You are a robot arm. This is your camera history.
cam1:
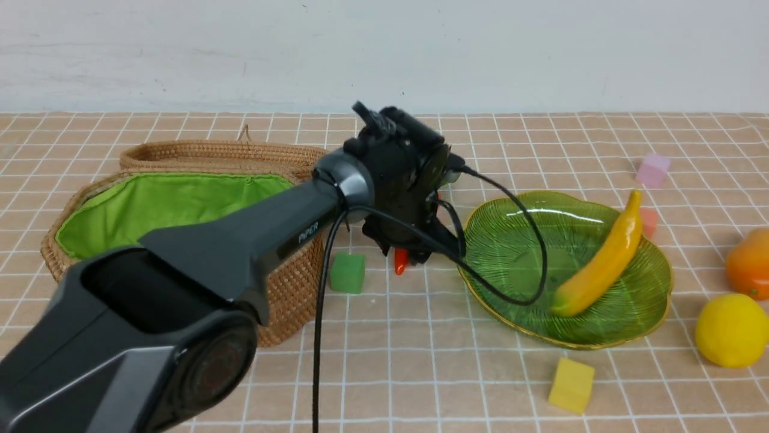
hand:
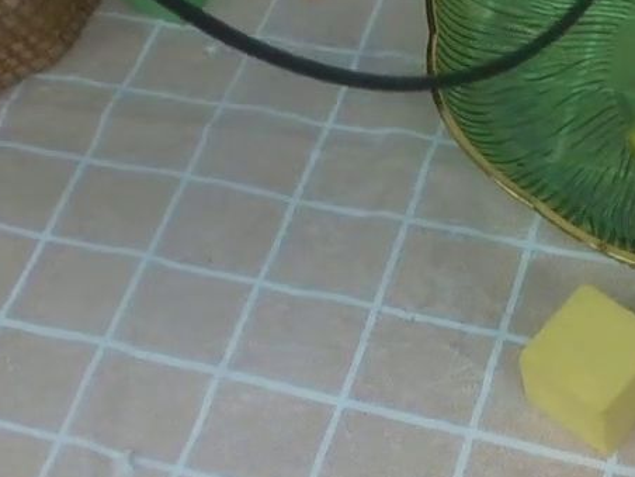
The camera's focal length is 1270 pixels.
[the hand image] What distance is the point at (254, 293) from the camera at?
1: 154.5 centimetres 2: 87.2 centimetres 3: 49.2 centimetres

3

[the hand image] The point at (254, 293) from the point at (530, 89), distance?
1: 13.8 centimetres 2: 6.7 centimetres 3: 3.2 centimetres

1

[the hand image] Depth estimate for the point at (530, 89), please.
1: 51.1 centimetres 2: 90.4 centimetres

1

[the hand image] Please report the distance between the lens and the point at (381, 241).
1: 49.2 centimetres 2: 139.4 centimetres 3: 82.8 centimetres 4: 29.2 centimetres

1

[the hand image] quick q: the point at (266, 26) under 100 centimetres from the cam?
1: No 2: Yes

2

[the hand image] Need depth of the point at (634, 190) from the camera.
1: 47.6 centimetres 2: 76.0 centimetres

1

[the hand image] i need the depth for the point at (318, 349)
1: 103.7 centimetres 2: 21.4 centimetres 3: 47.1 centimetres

3

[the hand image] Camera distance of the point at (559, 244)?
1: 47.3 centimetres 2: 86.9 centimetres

1

